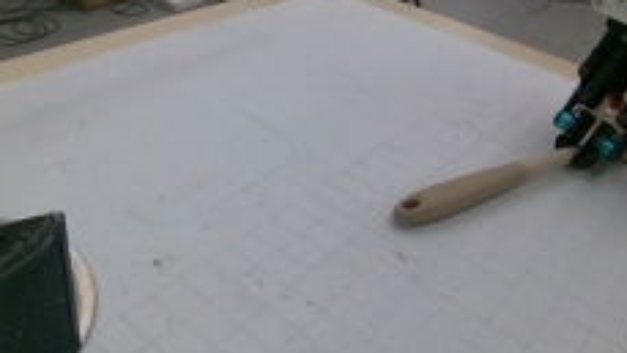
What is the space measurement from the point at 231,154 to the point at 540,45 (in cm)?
249.5

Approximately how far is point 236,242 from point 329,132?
15.9cm

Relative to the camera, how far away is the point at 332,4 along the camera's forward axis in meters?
0.74

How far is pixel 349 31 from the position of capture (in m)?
0.68

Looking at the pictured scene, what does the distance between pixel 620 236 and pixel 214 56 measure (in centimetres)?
38.0

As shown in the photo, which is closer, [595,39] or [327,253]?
[327,253]

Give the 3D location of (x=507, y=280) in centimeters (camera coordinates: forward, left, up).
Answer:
(36.6, -11.9, -6.4)

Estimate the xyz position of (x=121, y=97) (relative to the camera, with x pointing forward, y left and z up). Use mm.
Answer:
(486, 157, 65)

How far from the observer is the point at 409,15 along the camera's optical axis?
0.75 meters

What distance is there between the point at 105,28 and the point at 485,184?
2.01 meters

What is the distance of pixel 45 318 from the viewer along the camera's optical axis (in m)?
0.08

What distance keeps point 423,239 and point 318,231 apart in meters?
0.07

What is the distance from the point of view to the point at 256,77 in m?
0.55

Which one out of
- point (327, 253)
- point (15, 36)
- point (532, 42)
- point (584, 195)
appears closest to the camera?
point (327, 253)

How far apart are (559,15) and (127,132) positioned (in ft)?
9.97

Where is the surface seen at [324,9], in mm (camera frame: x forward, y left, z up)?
(725, -12, 200)

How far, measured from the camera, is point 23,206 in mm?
359

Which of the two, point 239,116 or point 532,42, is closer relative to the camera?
point 239,116

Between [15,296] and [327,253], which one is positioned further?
[327,253]

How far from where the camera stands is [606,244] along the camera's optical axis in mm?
412

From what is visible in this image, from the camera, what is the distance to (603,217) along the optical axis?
0.44 m

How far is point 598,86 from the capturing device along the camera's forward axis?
47.0cm

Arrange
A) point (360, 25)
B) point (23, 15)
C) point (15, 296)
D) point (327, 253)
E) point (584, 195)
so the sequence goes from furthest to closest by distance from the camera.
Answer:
point (23, 15)
point (360, 25)
point (584, 195)
point (327, 253)
point (15, 296)
